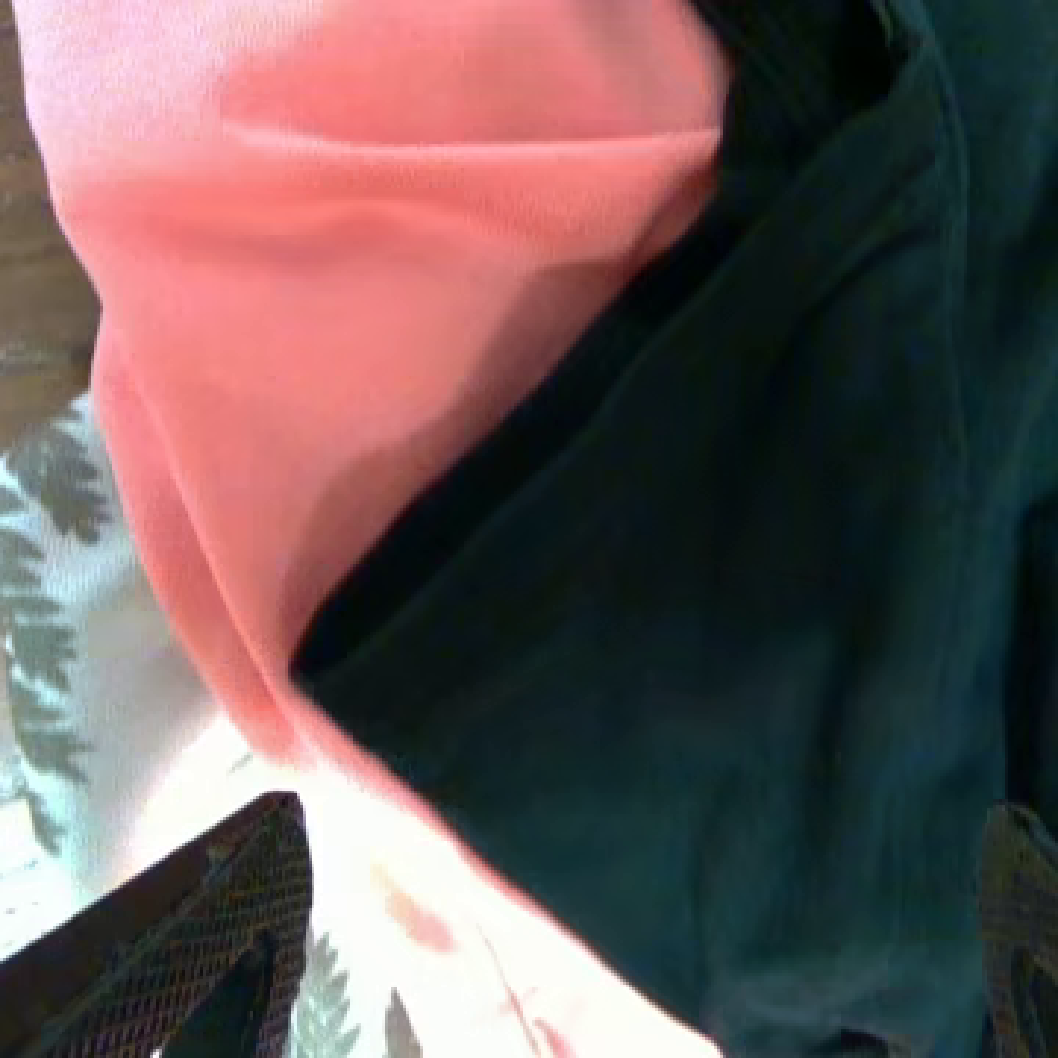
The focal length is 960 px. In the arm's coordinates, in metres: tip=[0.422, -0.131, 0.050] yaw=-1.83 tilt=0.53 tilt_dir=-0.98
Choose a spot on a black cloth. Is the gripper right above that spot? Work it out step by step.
Black cloth: pixel (1035, 489)
Spot straight below the gripper: (569, 796)
Gap right in the image ≈ 0.061 m
Gap up in the image ≈ 0.038 m
Image right, in the arm's axes = (cos(yaw), sin(yaw)) = (cos(-1.83), sin(-1.83)) = (-0.256, -0.967)
Image up, in the arm's axes = (-sin(yaw), cos(yaw)) = (0.967, -0.256)
Move = gap right × image right + gap up × image up = 0.061 × (-0.256, -0.967) + 0.038 × (0.967, -0.256) = (0.021, -0.069) m
New position = tip + move = (0.422, -0.131) + (0.021, -0.069) = (0.443, -0.200) m
Distance to move = √(0.021² + (-0.069)²) = 0.072 m
Lined up (within 0.02 m)? 0.072 ≥ 0.02, so no
